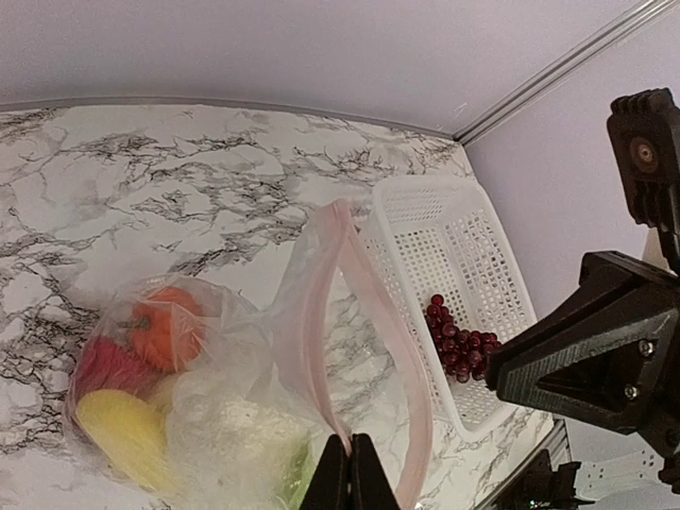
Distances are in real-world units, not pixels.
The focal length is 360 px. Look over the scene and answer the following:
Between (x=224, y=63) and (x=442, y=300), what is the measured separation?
47.6 cm

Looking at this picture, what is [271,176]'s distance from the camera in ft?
1.568

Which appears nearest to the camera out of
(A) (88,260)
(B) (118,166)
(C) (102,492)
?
(C) (102,492)

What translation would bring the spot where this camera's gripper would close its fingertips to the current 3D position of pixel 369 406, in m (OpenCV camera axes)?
(0.028, 0.133, 0.345)

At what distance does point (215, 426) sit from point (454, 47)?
620 mm

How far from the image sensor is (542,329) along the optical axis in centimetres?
12.1

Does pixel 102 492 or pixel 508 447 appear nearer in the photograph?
pixel 102 492

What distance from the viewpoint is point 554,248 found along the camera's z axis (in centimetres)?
68.6

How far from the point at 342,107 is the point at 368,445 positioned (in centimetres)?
61.9

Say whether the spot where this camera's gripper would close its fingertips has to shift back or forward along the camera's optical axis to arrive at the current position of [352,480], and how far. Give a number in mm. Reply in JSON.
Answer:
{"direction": "back", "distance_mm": 22}

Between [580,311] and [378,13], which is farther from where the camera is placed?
[378,13]

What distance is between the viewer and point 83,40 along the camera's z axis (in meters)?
0.290

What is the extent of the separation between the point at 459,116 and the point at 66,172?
751mm

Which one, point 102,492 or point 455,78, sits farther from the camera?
point 455,78

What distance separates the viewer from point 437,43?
49.6cm

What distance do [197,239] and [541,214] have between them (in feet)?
2.228

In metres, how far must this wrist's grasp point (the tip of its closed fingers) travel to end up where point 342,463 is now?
0.017

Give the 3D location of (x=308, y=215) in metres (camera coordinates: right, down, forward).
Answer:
(-0.052, -0.064, 0.488)

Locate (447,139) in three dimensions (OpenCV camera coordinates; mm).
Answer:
(234, -283, 778)

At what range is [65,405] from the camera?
255 mm

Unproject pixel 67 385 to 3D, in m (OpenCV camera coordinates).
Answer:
(-0.273, 0.120, 0.263)

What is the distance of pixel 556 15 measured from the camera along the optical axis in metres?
0.453

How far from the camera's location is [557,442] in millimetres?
649

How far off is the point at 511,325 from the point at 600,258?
0.451 metres

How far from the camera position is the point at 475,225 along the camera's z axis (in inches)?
23.19

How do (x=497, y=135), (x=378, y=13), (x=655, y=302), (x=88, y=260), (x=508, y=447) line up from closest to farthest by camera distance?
(x=655, y=302)
(x=88, y=260)
(x=378, y=13)
(x=508, y=447)
(x=497, y=135)

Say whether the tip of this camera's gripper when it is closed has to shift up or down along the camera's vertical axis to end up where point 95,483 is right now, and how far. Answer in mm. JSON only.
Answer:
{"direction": "down", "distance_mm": 162}
